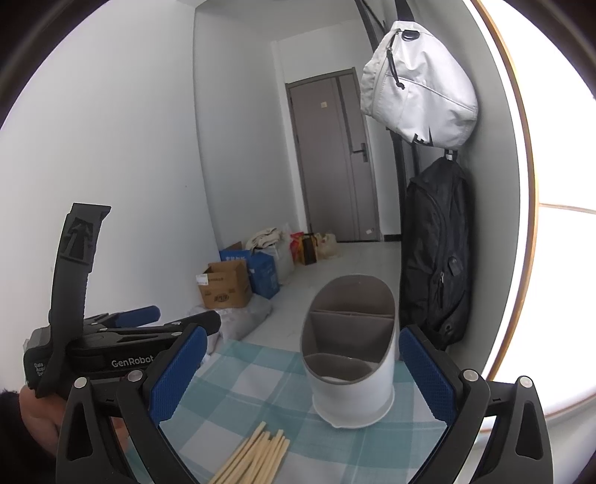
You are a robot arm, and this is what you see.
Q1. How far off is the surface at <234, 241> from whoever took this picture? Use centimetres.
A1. Around 166.0 centimetres.

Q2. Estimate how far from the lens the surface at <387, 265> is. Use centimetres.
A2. It's roughly 180.6 centimetres from the lens.

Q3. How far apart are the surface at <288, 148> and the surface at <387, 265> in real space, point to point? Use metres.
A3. It comes to 1.708 metres.

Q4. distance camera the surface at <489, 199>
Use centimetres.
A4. It's roughly 29.4 centimetres from the lens.

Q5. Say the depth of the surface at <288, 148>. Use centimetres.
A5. It's about 243.7 centimetres away.

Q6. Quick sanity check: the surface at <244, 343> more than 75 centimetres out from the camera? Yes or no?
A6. no

